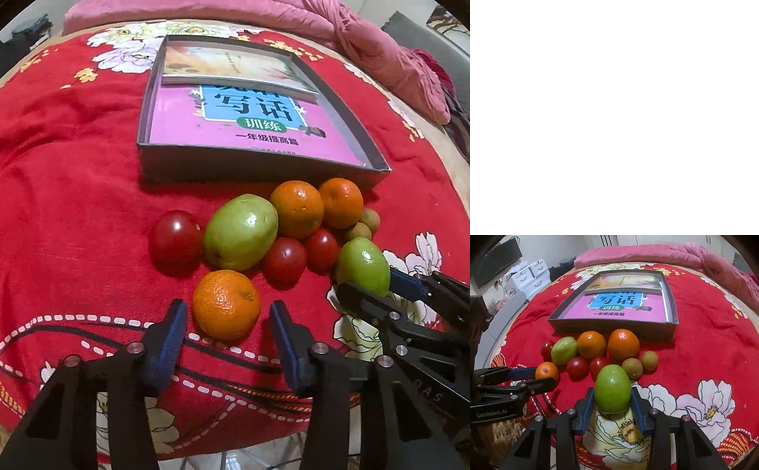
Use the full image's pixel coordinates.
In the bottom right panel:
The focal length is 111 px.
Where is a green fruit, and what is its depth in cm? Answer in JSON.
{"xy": [612, 388], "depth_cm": 10.0}
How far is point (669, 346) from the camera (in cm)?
14.1
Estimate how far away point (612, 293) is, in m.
0.239
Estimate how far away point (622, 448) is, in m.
0.096
